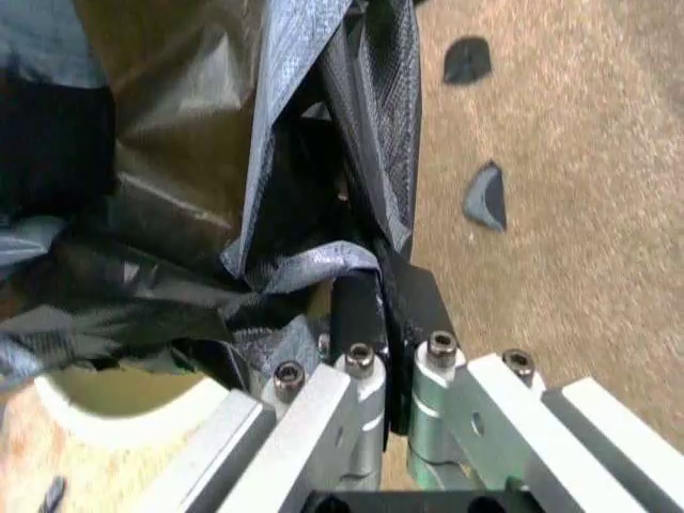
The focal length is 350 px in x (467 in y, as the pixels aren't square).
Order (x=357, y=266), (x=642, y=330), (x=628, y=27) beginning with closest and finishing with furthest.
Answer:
(x=357, y=266)
(x=642, y=330)
(x=628, y=27)

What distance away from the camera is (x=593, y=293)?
0.346 metres

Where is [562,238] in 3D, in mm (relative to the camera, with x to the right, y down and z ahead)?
(243, -17, 369)

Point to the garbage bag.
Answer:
[214,160]

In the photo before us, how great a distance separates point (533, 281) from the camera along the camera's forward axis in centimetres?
37.0

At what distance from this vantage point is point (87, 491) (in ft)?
1.716

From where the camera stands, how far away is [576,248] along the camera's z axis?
1.185 feet

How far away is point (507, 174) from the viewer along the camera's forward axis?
16.13 inches

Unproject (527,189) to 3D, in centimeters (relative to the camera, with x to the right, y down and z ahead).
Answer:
(22.0, -6.1, 39.6)

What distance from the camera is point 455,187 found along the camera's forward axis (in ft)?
1.414

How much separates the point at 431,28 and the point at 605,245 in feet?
1.057

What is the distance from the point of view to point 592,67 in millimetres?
401

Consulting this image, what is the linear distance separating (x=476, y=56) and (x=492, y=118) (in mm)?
79

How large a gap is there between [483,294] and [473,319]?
0.024m

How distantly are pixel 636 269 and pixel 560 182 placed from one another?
0.098 m

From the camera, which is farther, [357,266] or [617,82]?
[617,82]

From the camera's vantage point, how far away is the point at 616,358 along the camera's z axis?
32.5 cm

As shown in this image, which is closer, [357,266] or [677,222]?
[357,266]
